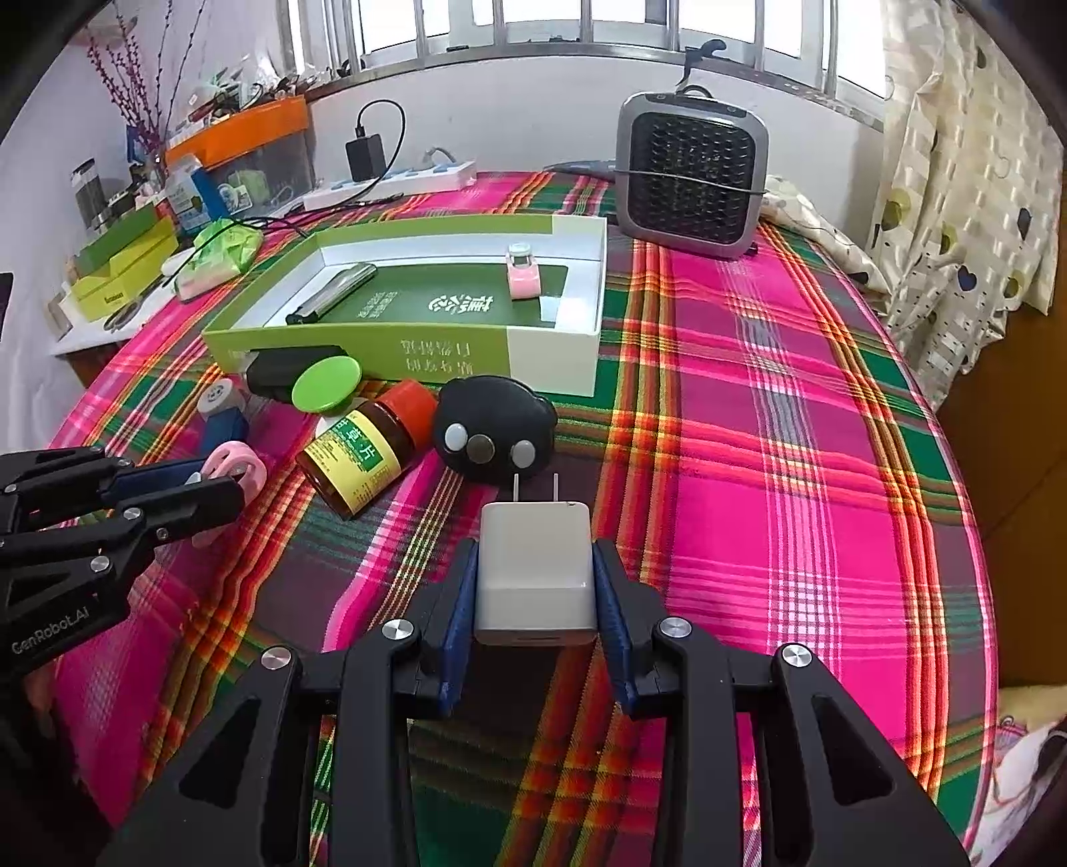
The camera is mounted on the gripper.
On screen, is the grey heater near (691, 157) positioned down or up compared with the white charger block near (535, 549)? up
To get to the white charger block near (535, 549), which way along the depth axis does the grey heater move, closer to the camera or farther from it? closer
Is the white charger block near (535, 549) narrow enough to go between the gripper's fingers at their full opening of 2 inches? True or false? True.
